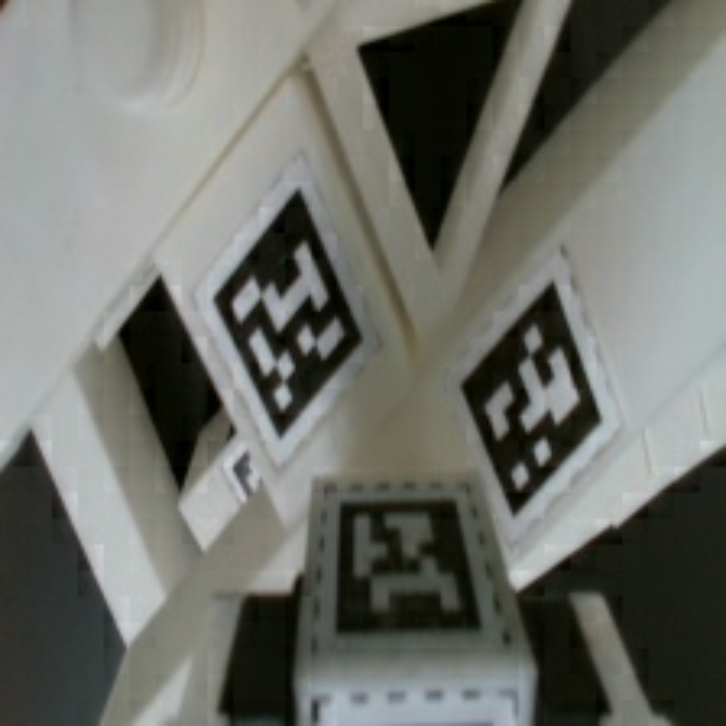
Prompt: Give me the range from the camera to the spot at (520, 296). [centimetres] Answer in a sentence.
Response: Seen from the camera, the spot at (520, 296) lies at a depth of 9.0 cm.

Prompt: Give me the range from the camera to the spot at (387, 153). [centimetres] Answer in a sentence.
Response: Seen from the camera, the spot at (387, 153) lies at a depth of 9.4 cm.

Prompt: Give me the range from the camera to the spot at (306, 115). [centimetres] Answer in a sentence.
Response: Seen from the camera, the spot at (306, 115) lies at a depth of 8.7 cm.

